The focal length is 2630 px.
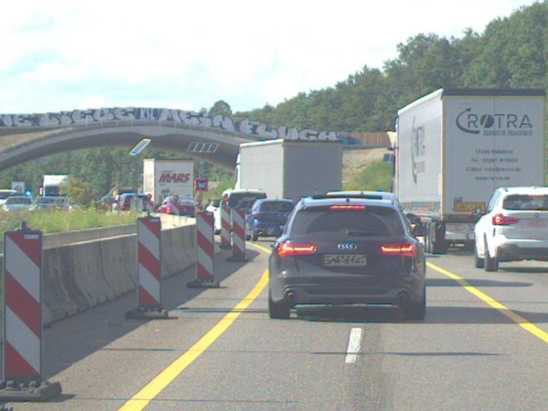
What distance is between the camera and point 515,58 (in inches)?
2503

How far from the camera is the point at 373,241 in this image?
98.3 ft

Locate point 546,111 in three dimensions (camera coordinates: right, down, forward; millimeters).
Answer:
(6592, -2276, 63587)

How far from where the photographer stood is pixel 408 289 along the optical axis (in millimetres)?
29849

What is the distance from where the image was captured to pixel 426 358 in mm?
23475

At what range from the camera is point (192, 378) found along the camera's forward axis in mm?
20789

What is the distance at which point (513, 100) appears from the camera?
63.6 metres

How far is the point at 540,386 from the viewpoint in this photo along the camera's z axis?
20.2 meters

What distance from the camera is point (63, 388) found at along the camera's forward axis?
18.8 meters

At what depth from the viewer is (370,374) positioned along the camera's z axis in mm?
21327
